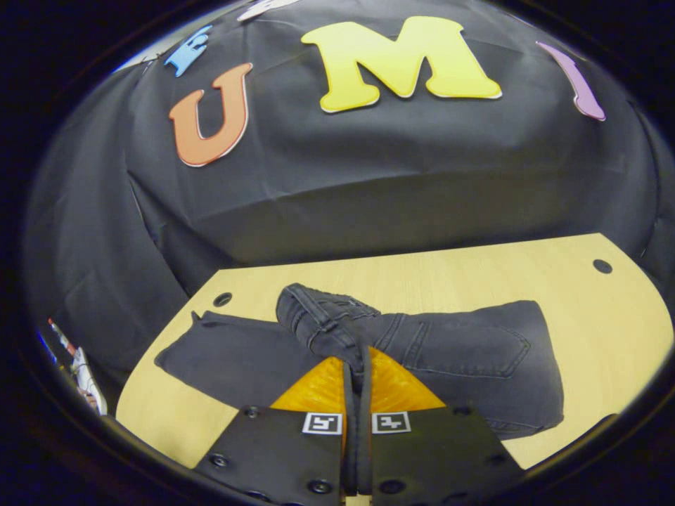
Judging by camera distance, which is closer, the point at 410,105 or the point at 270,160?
the point at 410,105

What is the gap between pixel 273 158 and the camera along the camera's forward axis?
1.619ft

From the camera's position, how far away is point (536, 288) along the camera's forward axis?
287 millimetres

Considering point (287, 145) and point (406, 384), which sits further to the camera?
point (287, 145)

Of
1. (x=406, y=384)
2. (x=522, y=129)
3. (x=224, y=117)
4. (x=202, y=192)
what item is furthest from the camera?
(x=202, y=192)

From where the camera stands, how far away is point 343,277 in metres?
0.49

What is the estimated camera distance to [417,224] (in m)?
0.51

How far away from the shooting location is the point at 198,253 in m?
0.72

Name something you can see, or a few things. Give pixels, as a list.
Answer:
- pale wooden table (608, 316)
- cuffs (186, 355)
- dark jeans (439, 358)

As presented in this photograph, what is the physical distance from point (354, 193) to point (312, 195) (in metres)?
0.10

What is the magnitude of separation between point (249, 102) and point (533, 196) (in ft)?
2.53

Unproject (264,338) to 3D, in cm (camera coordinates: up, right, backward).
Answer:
(-16.2, -12.7, -34.2)

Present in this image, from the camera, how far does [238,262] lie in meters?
0.71

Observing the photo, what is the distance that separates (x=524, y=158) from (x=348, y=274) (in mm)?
533

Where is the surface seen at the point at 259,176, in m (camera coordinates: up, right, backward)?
(0.222, -0.205, -0.526)

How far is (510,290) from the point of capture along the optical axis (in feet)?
1.02

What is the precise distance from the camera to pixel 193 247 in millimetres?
702

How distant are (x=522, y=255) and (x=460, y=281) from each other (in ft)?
0.62
